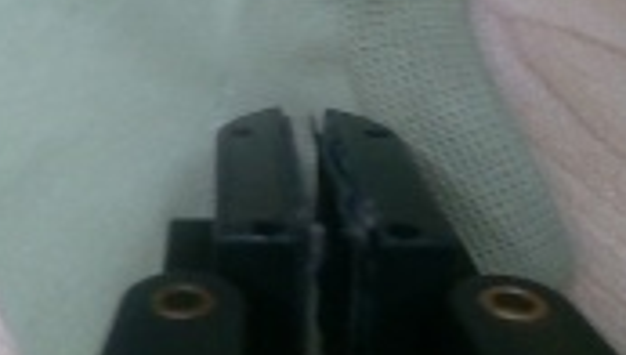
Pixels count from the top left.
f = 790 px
Operator: In this picture, how far from the camera is the spot at column 106, row 135?
Robot: Its depth is about 9.9 centimeters.
Operator: Where along the depth axis is the ribbed cuff at column 414, row 1, counting from the camera?
Robot: Estimated at 10.2 centimeters.
Operator: The ribbed cuff at column 414, row 1 and the spot at column 515, row 34: distance?
Robot: Roughly 2.7 centimeters.
Operator: Camera distance of the spot at column 515, row 34?
Robot: 12.2 centimeters.
Operator: What depth would a depth sensor at the camera report for the spot at column 273, row 74?
Robot: The spot at column 273, row 74 sits about 10.0 centimeters away.
Operator: depth from camera for the spot at column 436, row 9
Robot: 10.7 centimeters or so.
Operator: I need to know if the spot at column 287, row 128 is closer than 20 centimeters to the camera. Write 1 for yes and 0 for no.
Robot: 1
